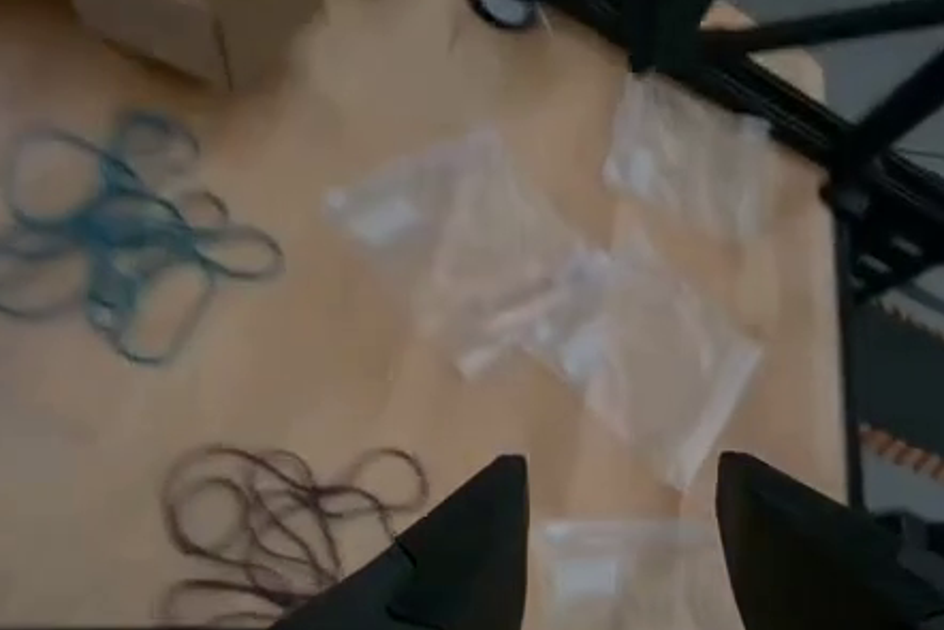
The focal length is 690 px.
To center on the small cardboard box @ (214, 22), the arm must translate left.
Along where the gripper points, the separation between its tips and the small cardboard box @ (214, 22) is 33 centimetres.
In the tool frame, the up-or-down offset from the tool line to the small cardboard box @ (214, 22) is 10 centimetres up.
